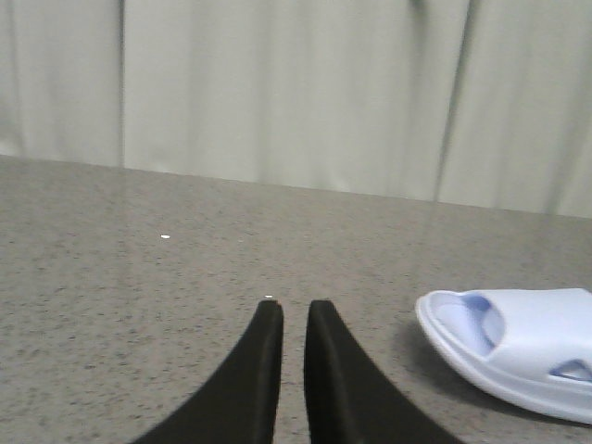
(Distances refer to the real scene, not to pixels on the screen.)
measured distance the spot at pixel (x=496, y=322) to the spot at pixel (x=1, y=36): 0.604 meters.
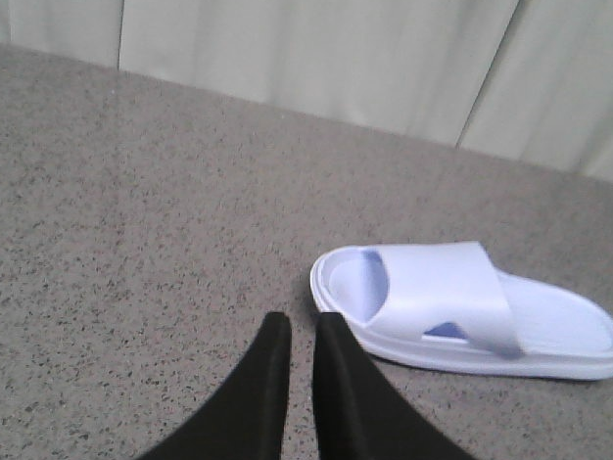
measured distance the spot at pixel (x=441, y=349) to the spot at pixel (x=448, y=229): 0.184 meters.
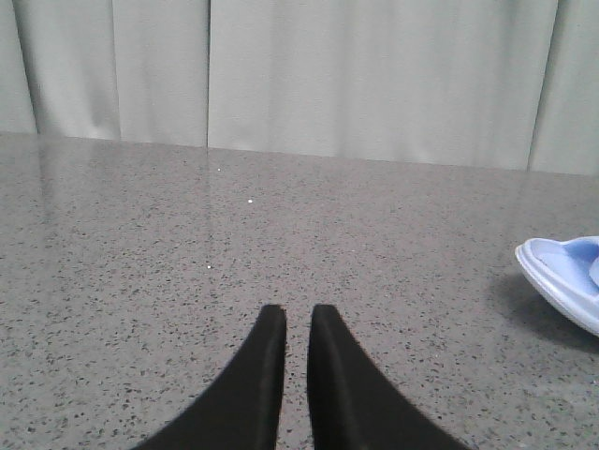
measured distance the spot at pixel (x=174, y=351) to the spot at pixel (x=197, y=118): 0.432 meters.
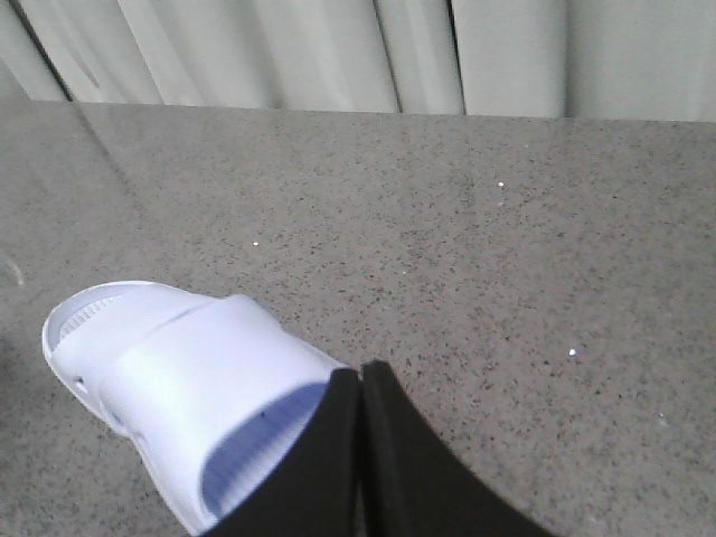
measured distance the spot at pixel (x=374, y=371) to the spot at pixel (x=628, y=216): 0.344 meters.
